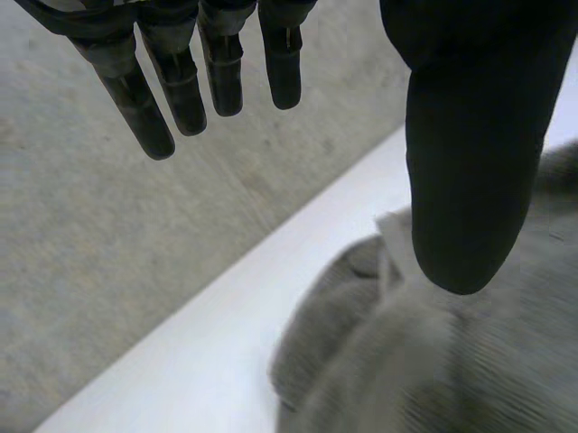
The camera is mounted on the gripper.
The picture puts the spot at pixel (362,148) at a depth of 0.794 metres.
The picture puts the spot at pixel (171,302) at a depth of 0.668 metres.
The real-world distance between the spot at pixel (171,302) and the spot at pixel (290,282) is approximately 0.285 metres.
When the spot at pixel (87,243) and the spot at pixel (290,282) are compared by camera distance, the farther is the spot at pixel (87,243).
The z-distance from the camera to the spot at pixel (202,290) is 0.682 metres.
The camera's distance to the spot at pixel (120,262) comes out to 0.627 metres.
